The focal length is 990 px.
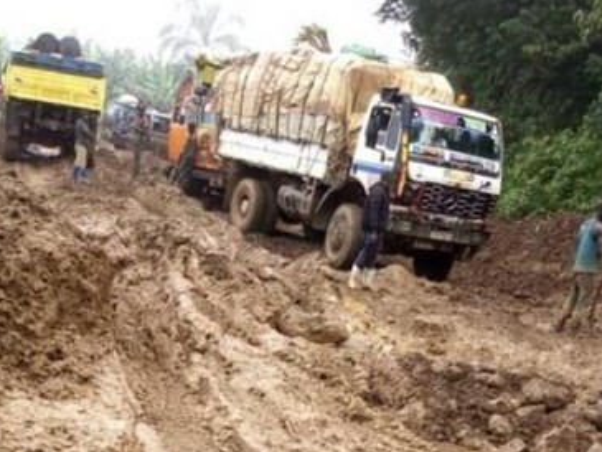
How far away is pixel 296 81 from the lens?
14.7 metres

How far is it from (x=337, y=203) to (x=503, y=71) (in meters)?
7.63

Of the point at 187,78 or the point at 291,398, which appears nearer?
the point at 291,398

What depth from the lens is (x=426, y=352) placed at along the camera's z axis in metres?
8.53

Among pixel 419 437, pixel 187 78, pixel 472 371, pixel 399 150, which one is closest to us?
pixel 419 437

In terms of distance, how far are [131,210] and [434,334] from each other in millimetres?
5179

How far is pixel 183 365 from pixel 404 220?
19.2ft

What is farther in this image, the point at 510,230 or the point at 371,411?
the point at 510,230

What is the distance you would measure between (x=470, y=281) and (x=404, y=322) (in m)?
4.96

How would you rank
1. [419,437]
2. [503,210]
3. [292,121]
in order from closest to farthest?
1. [419,437]
2. [292,121]
3. [503,210]

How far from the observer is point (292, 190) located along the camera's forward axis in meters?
14.6

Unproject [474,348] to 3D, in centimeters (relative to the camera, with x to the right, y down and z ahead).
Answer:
(154, 109, 893)

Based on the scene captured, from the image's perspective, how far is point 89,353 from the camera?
6147 mm

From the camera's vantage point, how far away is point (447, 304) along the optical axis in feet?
37.4

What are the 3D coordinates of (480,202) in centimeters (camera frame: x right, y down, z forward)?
(227, -30, 1269)

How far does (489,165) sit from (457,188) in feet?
2.07

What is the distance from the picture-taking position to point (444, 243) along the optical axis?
12569 millimetres

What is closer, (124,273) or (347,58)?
(124,273)

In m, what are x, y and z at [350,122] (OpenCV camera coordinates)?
(0.67, -1.40, 13.51)

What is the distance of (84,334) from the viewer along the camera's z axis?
6.43 m

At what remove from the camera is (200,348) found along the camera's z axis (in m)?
7.16

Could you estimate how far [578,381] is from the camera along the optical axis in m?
8.12

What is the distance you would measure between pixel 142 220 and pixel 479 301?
13.9 ft
